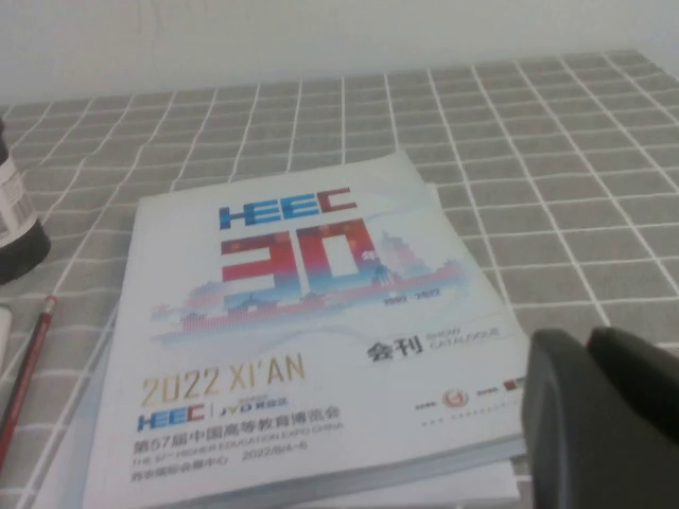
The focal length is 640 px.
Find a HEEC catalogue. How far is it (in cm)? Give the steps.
Location: (308, 339)
Endpoints: (107, 370), (501, 301)
Apparent span = √((501 - 107)² + (370 - 301)²) = 400 px
Physical span ≈ 21.1 cm
Depth = focal length · physical span / apparent span = 640 · 21.1 / 400 = 33.8 cm
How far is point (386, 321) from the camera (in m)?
0.342
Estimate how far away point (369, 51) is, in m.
0.731
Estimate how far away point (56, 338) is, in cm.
38.8
